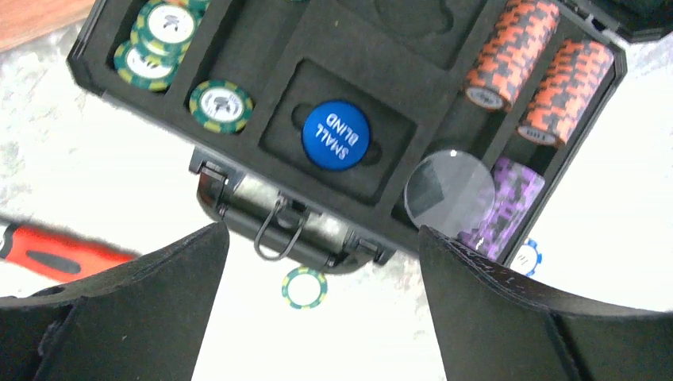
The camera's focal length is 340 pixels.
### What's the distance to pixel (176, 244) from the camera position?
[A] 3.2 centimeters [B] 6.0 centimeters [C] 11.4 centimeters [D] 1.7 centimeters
C

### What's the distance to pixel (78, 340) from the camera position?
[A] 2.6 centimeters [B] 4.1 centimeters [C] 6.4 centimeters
C

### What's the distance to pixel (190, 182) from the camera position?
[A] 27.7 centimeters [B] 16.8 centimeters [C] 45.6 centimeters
A

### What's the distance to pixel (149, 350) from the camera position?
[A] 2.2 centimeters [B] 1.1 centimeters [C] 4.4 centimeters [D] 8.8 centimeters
D

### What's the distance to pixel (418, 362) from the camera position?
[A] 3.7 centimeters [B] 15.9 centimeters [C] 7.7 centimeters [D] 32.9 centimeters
D

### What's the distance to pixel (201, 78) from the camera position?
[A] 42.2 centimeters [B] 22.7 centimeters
B

